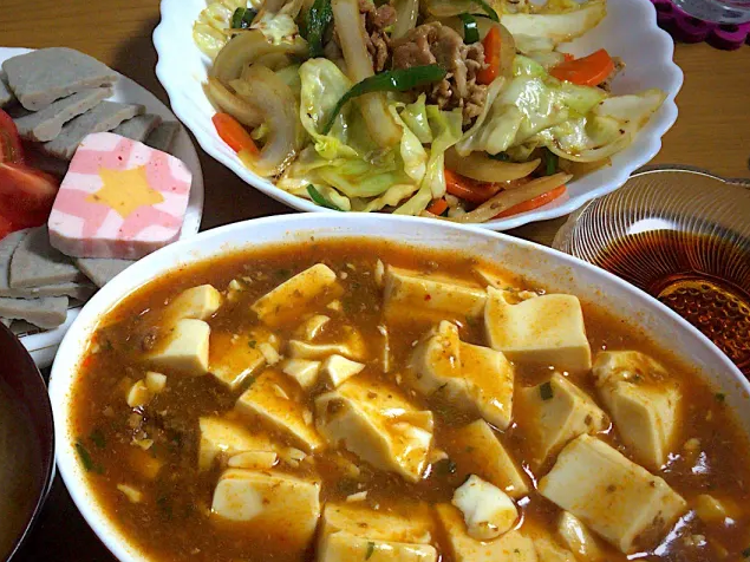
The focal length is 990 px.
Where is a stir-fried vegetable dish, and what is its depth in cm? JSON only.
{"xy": [406, 77], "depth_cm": 39.6}
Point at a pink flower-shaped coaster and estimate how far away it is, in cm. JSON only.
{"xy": [693, 30], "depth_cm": 50.5}
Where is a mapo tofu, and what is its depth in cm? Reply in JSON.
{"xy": [416, 458], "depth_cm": 28.6}
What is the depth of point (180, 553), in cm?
27.4
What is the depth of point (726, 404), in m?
0.305
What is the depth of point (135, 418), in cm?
29.6
